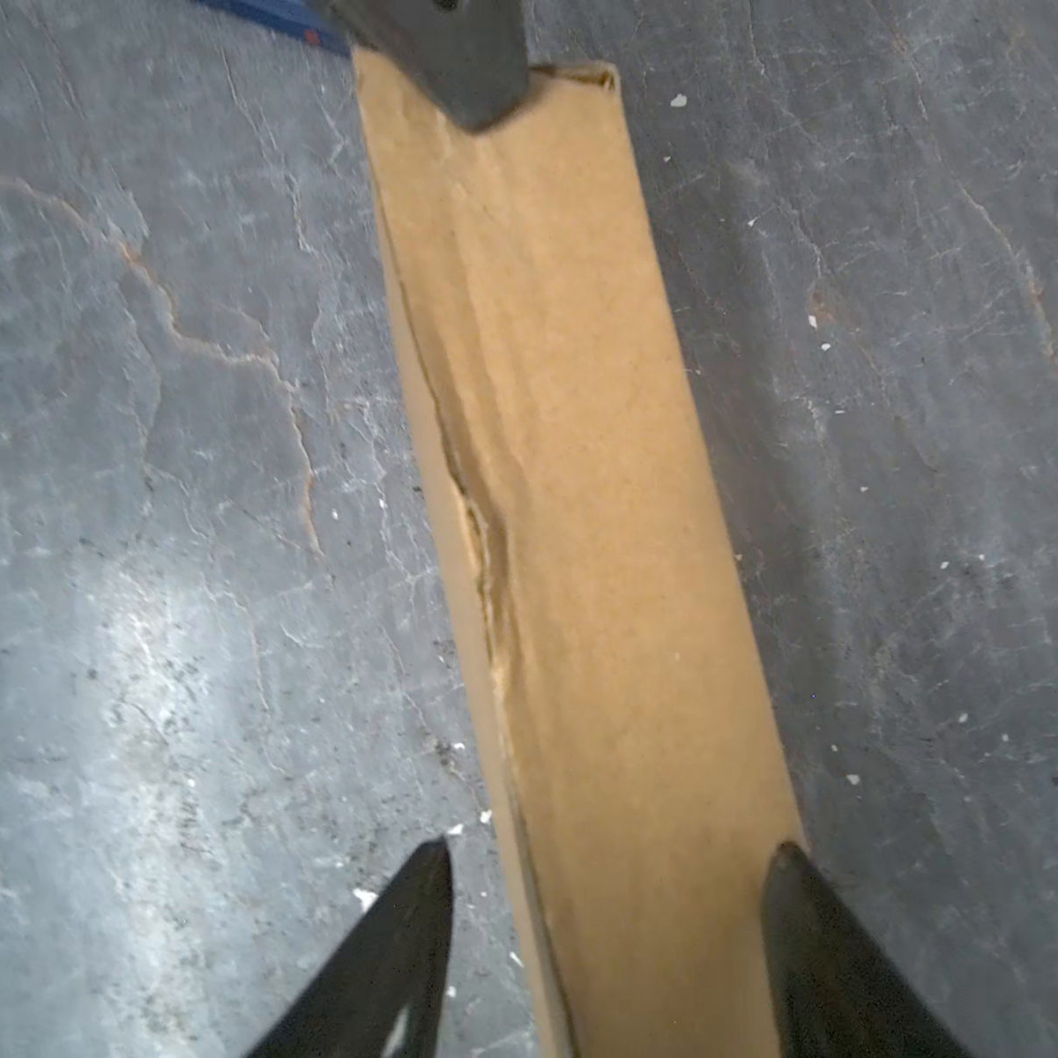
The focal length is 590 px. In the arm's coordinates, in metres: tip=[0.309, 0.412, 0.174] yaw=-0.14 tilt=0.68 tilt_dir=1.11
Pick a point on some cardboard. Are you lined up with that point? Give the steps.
Cardboard: at (608, 655)
Going straight down, the gripper lands at: (602, 870)
Error right in the picture ≈ -0.001 m
Error up in the picture ≈ 0.031 m
Picture right, in the arm's axes = (cos(yaw), sin(yaw)) = (cos(-0.14), sin(-0.14)) = (0.990, -0.140)
Picture up, in the arm's axes = (-sin(yaw), cos(yaw)) = (0.140, 0.990)
Move = error right * picture right + error up * picture up = -0.001 * (0.990, -0.140) + 0.031 * (0.140, 0.990) = (0.003, 0.031) m
Goal = tip + move = (0.309, 0.412) + (0.003, 0.031) = (0.312, 0.443) m
Length of the move = sqrt(0.003^2 + 0.031^2) = 0.031 m
Lined up (within 0.02 m)? 0.031 >= 0.02, so no
